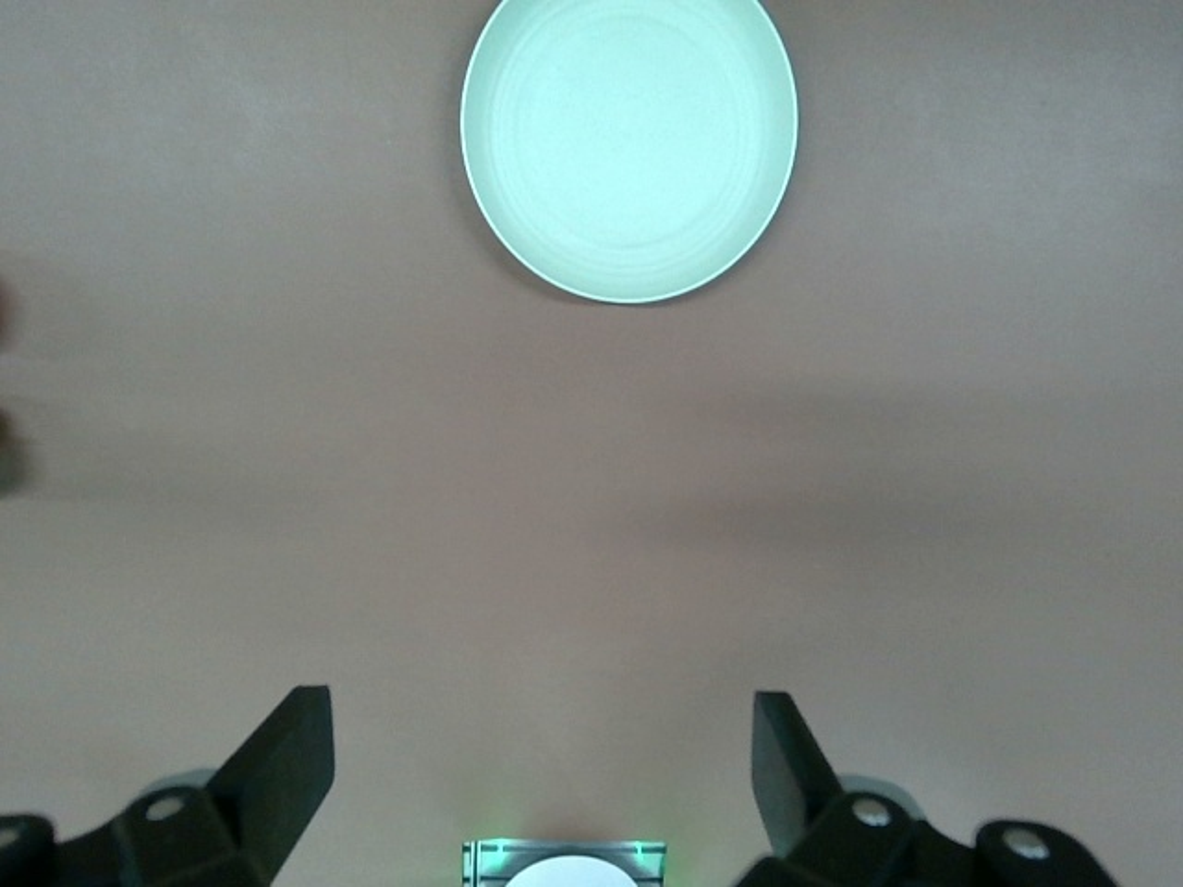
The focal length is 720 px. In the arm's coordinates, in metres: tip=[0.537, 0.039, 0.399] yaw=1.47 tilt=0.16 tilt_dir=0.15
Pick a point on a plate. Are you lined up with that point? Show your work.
Plate: pixel (631, 124)
Where the gripper would land: (555, 383)
Gap right in the image ~ 0.056 m
Gap up in the image ~ 0.184 m
Image right, in the arm's axes = (cos(yaw), sin(yaw)) = (cos(1.47), sin(1.47)) = (0.101, 0.995)
Image up, in the arm's axes = (-sin(yaw), cos(yaw)) = (-0.995, 0.101)
Move = gap right * image right + gap up * image up = 0.056 * (0.101, 0.995) + 0.184 * (-0.995, 0.101) = (-0.177, 0.074) m
Target = tip + move = (0.537, 0.039) + (-0.177, 0.074) = (0.360, 0.113) m
Length of the move = sqrt((-0.177)**2 + 0.074**2) = 0.192 m
Lined up (within 0.02 m)? 0.192 >= 0.02, so no
